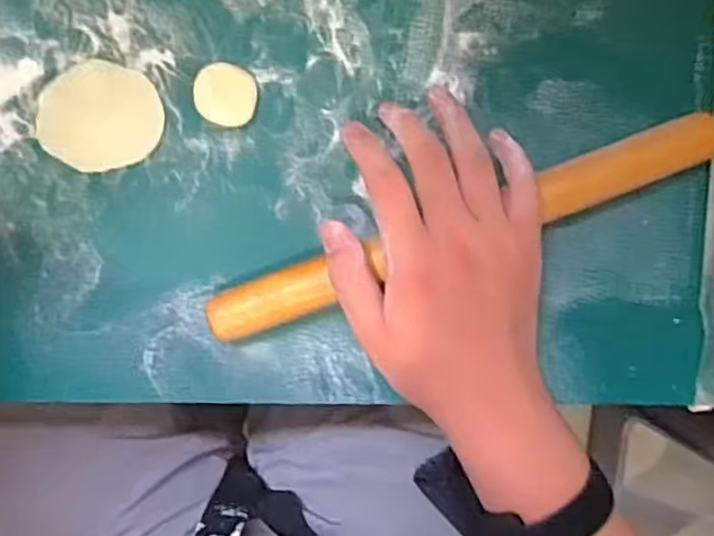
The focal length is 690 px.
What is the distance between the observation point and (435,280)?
34.3 centimetres

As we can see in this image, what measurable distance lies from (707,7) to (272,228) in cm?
27.5

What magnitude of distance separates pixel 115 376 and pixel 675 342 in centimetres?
32.2

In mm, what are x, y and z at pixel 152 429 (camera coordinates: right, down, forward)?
(-161, 127, 537)

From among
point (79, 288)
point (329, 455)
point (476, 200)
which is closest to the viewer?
point (476, 200)

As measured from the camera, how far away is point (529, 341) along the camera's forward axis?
37.2 cm

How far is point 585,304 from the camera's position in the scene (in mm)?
401

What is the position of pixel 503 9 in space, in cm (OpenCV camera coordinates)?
(8.4, -14.8, 39.3)

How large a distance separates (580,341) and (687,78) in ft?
0.533

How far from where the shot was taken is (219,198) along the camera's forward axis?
390mm

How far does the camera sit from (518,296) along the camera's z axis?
36.0cm

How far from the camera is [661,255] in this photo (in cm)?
40.2

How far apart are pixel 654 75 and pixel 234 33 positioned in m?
0.243

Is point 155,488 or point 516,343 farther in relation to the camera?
point 155,488

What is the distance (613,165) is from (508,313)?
0.107 m

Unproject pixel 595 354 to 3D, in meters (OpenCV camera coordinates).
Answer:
(0.137, 0.050, 0.401)

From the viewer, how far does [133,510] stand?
19.40 inches

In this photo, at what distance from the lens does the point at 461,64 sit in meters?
0.394

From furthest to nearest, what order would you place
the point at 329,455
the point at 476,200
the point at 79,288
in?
the point at 329,455
the point at 79,288
the point at 476,200

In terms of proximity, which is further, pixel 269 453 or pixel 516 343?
pixel 269 453

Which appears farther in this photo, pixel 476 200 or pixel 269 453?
pixel 269 453

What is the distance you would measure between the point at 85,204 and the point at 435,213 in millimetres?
198

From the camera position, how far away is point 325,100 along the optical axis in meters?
0.391
